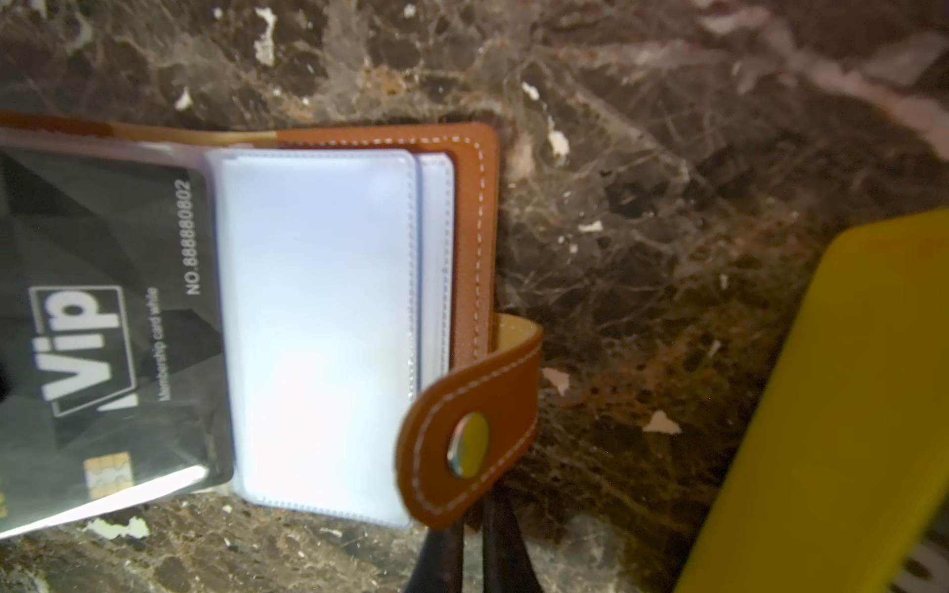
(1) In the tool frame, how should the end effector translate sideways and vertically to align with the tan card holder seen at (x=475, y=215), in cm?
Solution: 0.2 cm to the right and 7.0 cm up
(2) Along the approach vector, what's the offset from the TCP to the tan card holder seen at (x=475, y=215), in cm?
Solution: 1.7 cm
